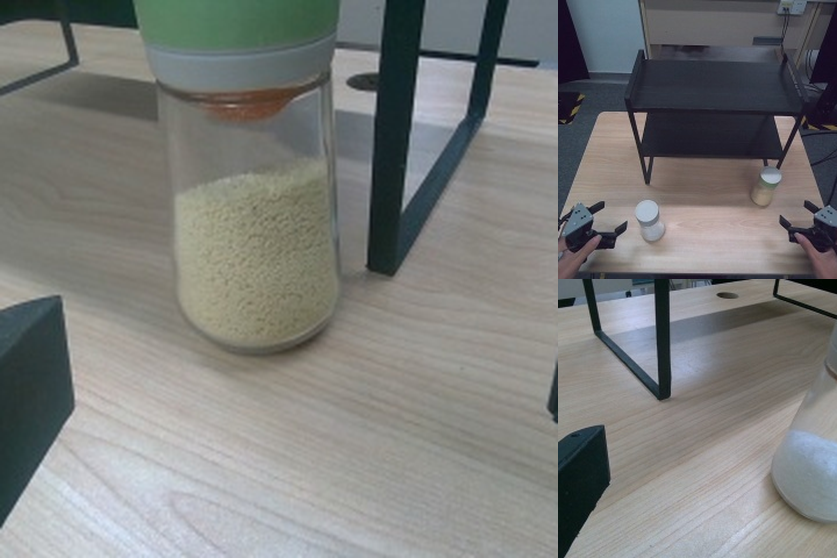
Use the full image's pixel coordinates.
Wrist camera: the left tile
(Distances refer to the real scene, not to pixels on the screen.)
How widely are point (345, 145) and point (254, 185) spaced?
7.91 inches

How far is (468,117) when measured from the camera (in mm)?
350

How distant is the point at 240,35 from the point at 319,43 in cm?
2.3

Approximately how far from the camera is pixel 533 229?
10.04 inches

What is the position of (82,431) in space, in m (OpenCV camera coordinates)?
(-0.066, 0.051, 0.167)

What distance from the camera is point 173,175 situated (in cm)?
16.0

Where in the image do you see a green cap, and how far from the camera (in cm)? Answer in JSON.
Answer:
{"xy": [240, 26], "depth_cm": 12.1}

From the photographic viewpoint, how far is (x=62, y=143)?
351 mm

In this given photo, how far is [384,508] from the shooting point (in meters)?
0.146

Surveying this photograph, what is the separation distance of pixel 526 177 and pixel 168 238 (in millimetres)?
207

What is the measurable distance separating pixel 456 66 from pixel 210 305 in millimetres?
386

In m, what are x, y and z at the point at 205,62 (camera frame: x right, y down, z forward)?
(-0.019, -0.055, 0.126)

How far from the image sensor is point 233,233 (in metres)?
0.158

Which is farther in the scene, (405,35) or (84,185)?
(84,185)

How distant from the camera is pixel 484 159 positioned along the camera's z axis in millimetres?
314

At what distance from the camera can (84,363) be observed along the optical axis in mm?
191

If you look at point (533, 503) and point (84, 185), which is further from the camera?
point (84, 185)

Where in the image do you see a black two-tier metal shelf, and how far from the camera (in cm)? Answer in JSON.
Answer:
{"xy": [405, 140], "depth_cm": 18.4}

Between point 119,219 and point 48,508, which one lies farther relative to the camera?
point 119,219
